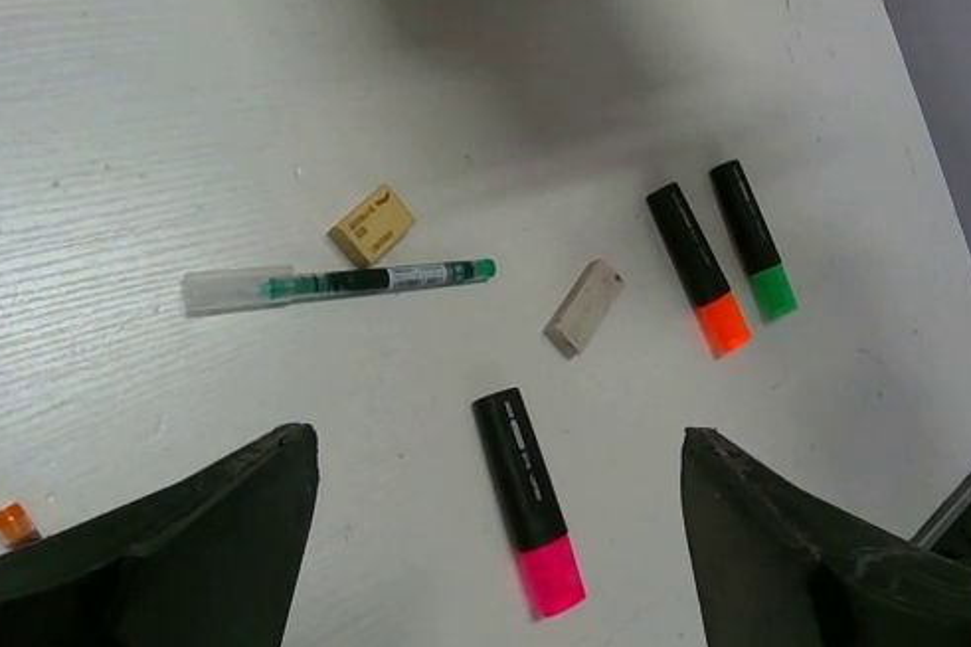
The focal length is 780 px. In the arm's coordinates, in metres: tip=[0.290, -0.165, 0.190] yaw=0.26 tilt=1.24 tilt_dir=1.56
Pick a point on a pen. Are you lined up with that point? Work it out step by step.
Pen: pixel (232, 289)
Spot straight below the gripper: (217, 498)
Gap right in the picture: about -0.005 m
Gap up in the picture: about 0.079 m
Picture right, in the arm's axes = (cos(yaw), sin(yaw)) = (cos(0.26), sin(0.26)) = (0.966, 0.257)
Picture up, in the arm's axes = (-sin(yaw), cos(yaw)) = (-0.257, 0.966)
Move = gap right * picture right + gap up * picture up = -0.005 * (0.966, 0.257) + 0.079 * (-0.257, 0.966) = (-0.025, 0.075) m
Goal = tip + move = (0.290, -0.165) + (-0.025, 0.075) = (0.265, -0.090) m
Length of the move = sqrt((-0.025)^2 + 0.075^2) = 0.079 m
Lined up (within 0.02 m)? 0.079 >= 0.02, so no
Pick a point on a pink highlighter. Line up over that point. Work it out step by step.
Pink highlighter: pixel (519, 467)
Spot straight below the gripper: (217, 498)
Gap right in the picture: about 0.128 m
Gap up in the picture: about 0.020 m
Picture right, in the arm's axes = (cos(yaw), sin(yaw)) = (cos(0.26), sin(0.26)) = (0.966, 0.257)
Picture up, in the arm's axes = (-sin(yaw), cos(yaw)) = (-0.257, 0.966)
Move = gap right * picture right + gap up * picture up = 0.128 * (0.966, 0.257) + 0.020 * (-0.257, 0.966) = (0.119, 0.052) m
Goal = tip + move = (0.290, -0.165) + (0.119, 0.052) = (0.409, -0.113) m
Length of the move = sqrt(0.119^2 + 0.052^2) = 0.130 m
Lined up already (within 0.02 m)? 0.130 >= 0.02, so no
